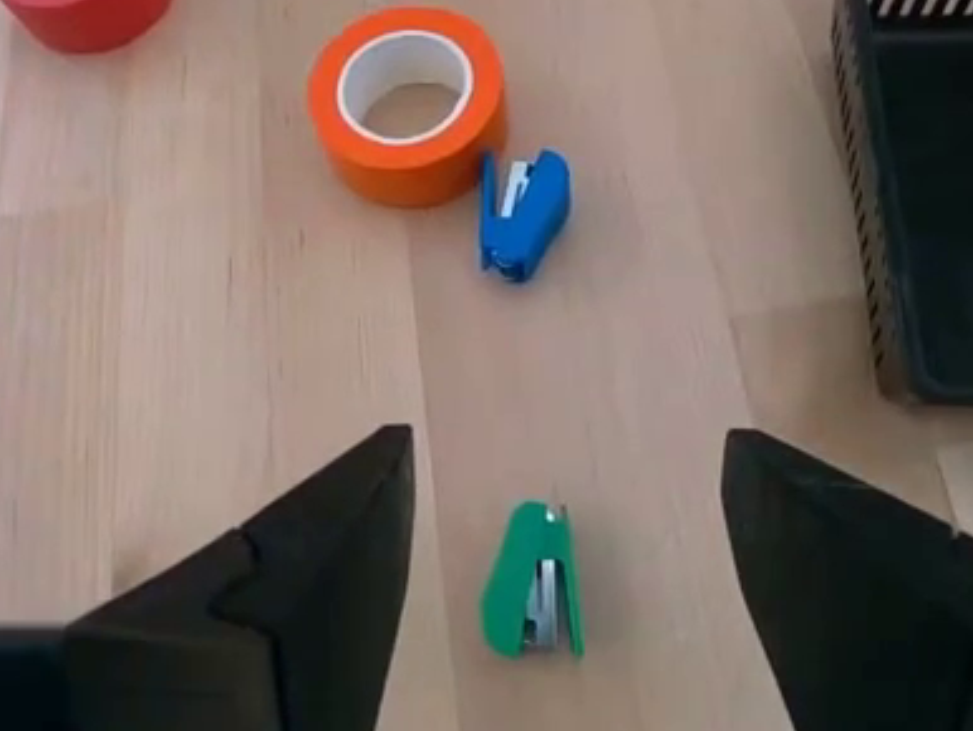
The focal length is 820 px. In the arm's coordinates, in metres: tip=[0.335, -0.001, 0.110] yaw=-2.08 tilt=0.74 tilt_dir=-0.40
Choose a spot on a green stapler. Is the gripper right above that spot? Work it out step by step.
Green stapler: at (535, 581)
Going straight down, the gripper lands at: (584, 558)
Offset right in the image: about -0.012 m
Offset up in the image: about -0.007 m
Image right, in the arm's axes = (cos(yaw), sin(yaw)) = (cos(-2.08), sin(-2.08)) = (-0.487, -0.873)
Image up, in the arm's axes = (-sin(yaw), cos(yaw)) = (0.873, -0.487)
Move = offset right * image right + offset up * image up = -0.012 * (-0.487, -0.873) + (-0.007) * (0.873, -0.487) = (0.000, 0.014) m
Goal = tip + move = (0.335, -0.001) + (0.000, 0.014) = (0.335, 0.013) m
Length of the move = sqrt(0.000^2 + 0.014^2) = 0.014 m
Lined up (within 0.02 m)? 0.014 < 0.02, so yes
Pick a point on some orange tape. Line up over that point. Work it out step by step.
Orange tape: at (409, 102)
Going straight down, the gripper lands at: (584, 558)
Offset right in the image: about -0.053 m
Offset up in the image: about 0.149 m
Image right, in the arm's axes = (cos(yaw), sin(yaw)) = (cos(-2.08), sin(-2.08)) = (-0.487, -0.873)
Image up, in the arm's axes = (-sin(yaw), cos(yaw)) = (0.873, -0.487)
Move = offset right * image right + offset up * image up = -0.053 * (-0.487, -0.873) + 0.149 * (0.873, -0.487) = (0.156, -0.026) m
Goal = tip + move = (0.335, -0.001) + (0.156, -0.026) = (0.491, -0.027) m
Length of the move = sqrt(0.156^2 + (-0.026)^2) = 0.158 m
Lined up before moving (within 0.02 m)? 0.158 >= 0.02, so no
